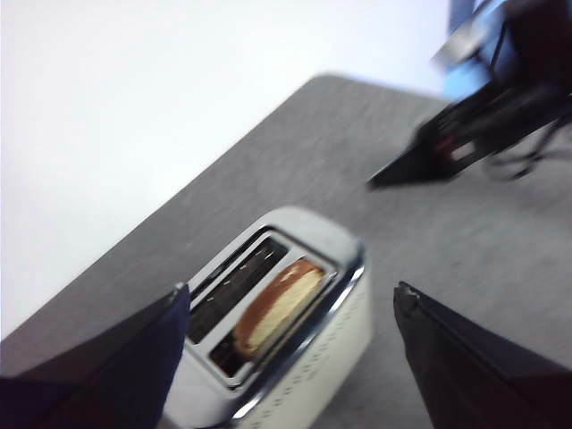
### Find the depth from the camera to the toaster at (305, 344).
Somewhere near 14.9 in.

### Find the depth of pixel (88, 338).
Somewhere near 25.3 in.

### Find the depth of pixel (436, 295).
Somewhere near 22.8 in.

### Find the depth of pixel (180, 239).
Somewhere near 29.4 in.

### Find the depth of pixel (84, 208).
Somewhere near 27.2 in.

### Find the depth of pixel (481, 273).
Somewhere near 23.2 in.

